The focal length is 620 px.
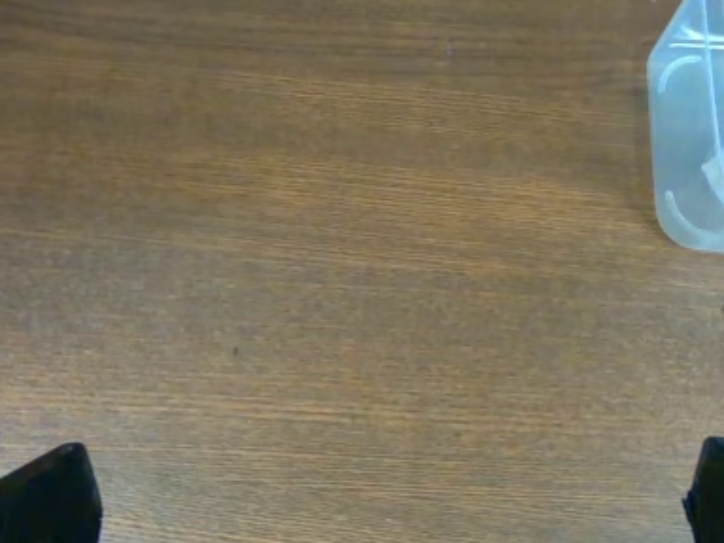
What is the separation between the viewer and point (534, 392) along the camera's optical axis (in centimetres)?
26.8

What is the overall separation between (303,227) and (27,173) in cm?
13.6

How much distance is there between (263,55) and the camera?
31.5 cm

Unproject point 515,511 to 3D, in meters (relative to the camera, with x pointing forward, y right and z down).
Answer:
(0.255, 0.064, 0.101)

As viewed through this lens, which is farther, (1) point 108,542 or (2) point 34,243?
(2) point 34,243

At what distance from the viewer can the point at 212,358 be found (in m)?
0.28

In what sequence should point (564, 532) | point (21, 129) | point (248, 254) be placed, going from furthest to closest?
point (21, 129) > point (248, 254) > point (564, 532)

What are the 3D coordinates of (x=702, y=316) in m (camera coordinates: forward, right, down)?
(0.273, 0.157, 0.021)

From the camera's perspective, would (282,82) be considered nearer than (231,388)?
No

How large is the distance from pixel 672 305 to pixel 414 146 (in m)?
0.14

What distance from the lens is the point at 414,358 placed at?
0.896 feet

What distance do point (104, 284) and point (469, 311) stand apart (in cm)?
16.6

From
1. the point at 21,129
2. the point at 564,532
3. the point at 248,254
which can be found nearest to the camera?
the point at 564,532

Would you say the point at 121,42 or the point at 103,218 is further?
the point at 121,42

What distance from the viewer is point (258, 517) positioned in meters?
0.26

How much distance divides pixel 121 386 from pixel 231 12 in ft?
0.64

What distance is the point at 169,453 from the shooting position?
0.27m

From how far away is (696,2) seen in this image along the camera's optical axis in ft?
0.83

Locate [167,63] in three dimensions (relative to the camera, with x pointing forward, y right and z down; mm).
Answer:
(316, -99, -106)

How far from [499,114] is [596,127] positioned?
0.05 meters

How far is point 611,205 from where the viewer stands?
0.946 ft

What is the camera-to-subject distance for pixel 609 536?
252 millimetres

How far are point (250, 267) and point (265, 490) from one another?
0.10m
